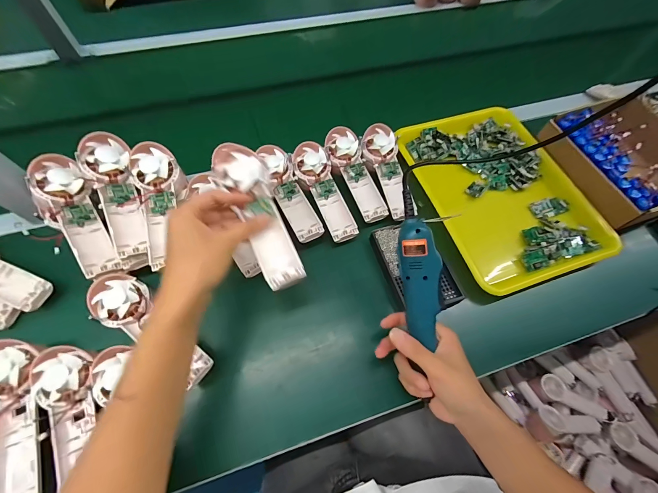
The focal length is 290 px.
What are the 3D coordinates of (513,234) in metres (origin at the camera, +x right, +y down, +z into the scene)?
(0.305, -0.020, 0.477)

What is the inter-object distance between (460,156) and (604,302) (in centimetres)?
41.4

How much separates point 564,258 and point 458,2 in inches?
29.55

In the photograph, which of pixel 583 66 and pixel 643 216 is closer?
pixel 643 216

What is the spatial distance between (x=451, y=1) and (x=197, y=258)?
0.949 m

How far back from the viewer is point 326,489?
0.387 metres

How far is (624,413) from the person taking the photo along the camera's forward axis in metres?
0.759

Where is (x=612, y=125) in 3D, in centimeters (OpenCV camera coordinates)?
(45.3, -19.3, 46.2)

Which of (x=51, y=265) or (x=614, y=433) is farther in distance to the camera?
(x=614, y=433)

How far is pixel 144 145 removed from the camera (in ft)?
1.300

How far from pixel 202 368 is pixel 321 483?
0.236 meters

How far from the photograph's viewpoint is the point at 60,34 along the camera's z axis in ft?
1.943

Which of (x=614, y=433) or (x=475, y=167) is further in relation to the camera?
(x=614, y=433)

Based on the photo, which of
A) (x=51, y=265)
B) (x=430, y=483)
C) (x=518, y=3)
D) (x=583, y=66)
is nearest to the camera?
(x=430, y=483)

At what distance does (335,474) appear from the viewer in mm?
396

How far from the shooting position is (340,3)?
3.129ft

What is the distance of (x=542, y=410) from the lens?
2.349 ft

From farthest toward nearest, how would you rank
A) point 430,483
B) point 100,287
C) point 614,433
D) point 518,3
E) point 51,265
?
point 518,3
point 614,433
point 51,265
point 430,483
point 100,287

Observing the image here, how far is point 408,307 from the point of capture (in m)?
0.325

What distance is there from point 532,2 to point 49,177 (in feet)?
3.950

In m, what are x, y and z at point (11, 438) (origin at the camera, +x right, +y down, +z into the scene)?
(-0.346, 0.209, 0.314)

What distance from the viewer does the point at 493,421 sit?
0.985 ft

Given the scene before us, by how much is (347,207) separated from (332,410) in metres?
0.289
